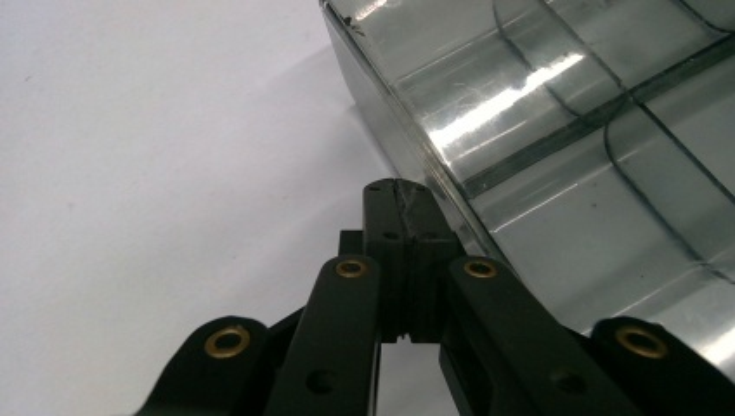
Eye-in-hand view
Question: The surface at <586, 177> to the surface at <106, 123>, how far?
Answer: 18.6 centimetres.

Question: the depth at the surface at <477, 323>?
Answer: 6.1 centimetres.

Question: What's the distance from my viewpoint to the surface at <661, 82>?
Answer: 12.7 centimetres.

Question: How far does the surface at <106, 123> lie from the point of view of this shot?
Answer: 15.8 centimetres.

